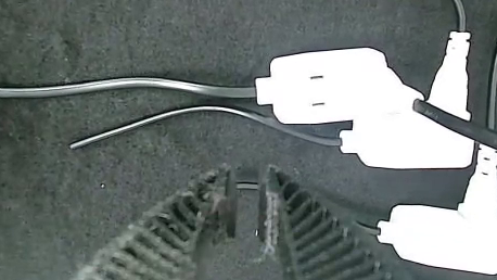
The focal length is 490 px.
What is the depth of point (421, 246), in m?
0.252
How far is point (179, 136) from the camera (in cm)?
24.3
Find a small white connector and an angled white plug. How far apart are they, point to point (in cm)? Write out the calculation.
Small white connector: at (338, 85), depth ≈ 21.9 cm
Angled white plug: at (398, 139), depth ≈ 22.7 cm
Difference across the image ≈ 3.8 cm
Depth difference = 22.7 - 21.9 = 0.8 cm
Distance = √(difference across the image² + depth difference²) = √(3.8² + 0.8²) = 3.9 cm
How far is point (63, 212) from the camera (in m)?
0.249
